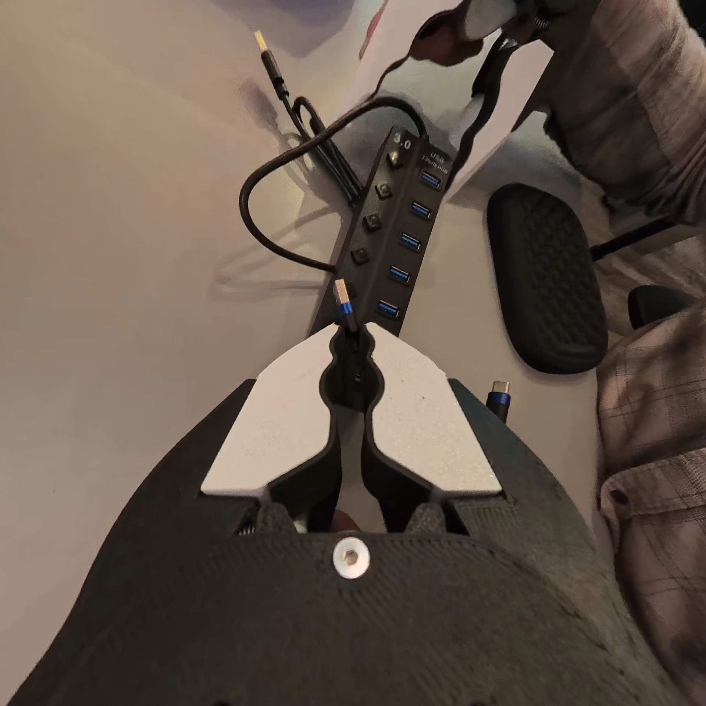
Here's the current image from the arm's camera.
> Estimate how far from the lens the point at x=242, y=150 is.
Roughly 188mm from the viewpoint.
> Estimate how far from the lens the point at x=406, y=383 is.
Roughly 92mm from the viewpoint.
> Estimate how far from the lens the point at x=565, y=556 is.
Roughly 53mm from the viewpoint.
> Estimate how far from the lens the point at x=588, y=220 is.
Roughly 2000mm from the viewpoint.
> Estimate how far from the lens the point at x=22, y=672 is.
Roughly 106mm from the viewpoint.
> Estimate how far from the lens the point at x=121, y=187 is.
Roughly 155mm from the viewpoint.
